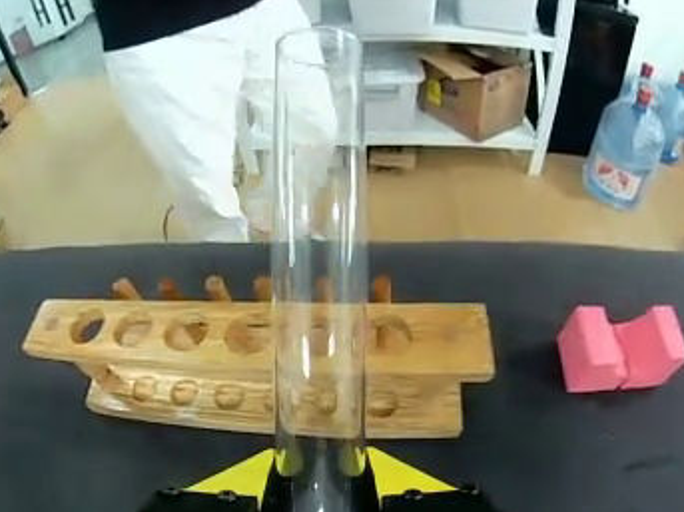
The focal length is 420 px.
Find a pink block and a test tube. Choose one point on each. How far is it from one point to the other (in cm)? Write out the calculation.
Pink block: pixel (591, 355), depth ≈ 21.2 cm
Test tube: pixel (322, 164), depth ≈ 9.3 cm
Difference across the image ≈ 16.5 cm
Depth difference = 21.2 − 9.3 = 11.9 cm
Total distance = √(difference across the image² + depth difference²) = √(16.5² + 11.9²) = 20.3 cm
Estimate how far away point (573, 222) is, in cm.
134.6
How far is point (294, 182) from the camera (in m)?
0.095
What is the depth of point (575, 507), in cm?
19.5
